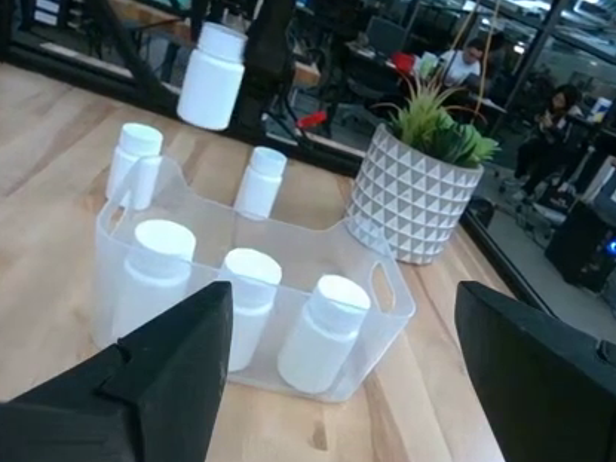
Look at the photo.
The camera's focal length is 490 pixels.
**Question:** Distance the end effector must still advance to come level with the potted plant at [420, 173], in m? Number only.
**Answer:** 0.402

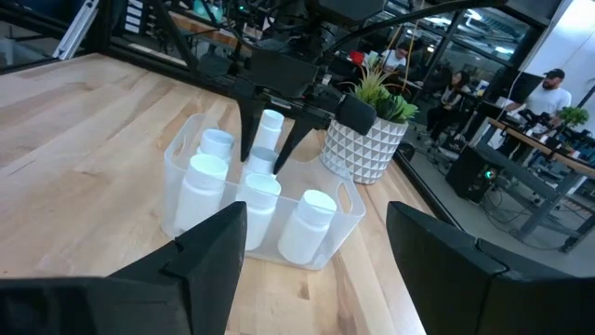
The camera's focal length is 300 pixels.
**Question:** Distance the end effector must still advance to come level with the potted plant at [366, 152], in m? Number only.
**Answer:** 0.406

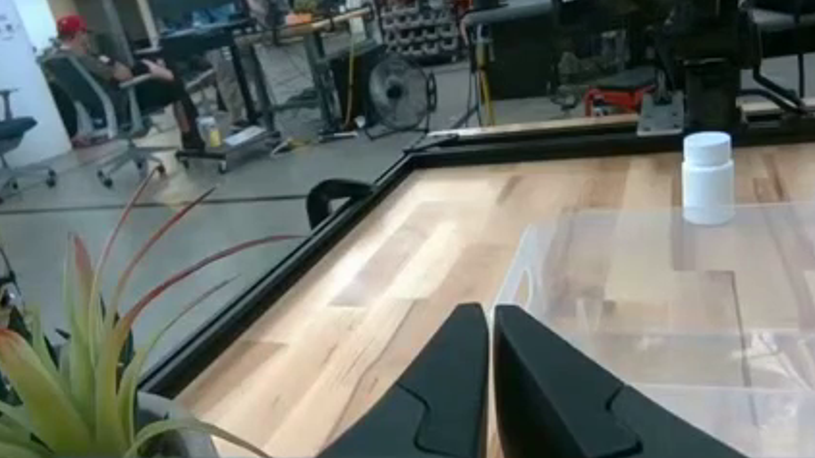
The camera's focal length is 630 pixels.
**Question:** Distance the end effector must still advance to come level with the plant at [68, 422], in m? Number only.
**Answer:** 0.022

